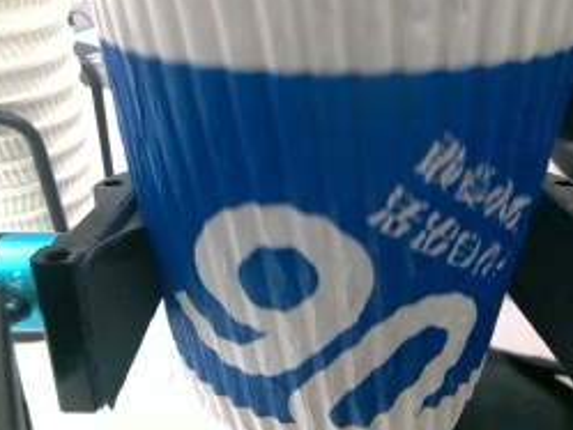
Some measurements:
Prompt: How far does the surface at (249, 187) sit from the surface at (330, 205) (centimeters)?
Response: 1.0 centimeters

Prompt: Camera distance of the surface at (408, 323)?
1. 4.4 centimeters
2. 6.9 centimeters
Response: 2. 6.9 centimeters

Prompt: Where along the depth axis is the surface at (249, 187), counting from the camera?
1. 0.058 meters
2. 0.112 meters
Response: 1. 0.058 meters

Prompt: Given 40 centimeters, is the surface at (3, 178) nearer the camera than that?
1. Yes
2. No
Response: 1. Yes

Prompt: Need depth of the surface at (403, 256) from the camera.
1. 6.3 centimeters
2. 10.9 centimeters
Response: 1. 6.3 centimeters

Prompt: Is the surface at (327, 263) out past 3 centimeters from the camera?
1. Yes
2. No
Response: 1. Yes

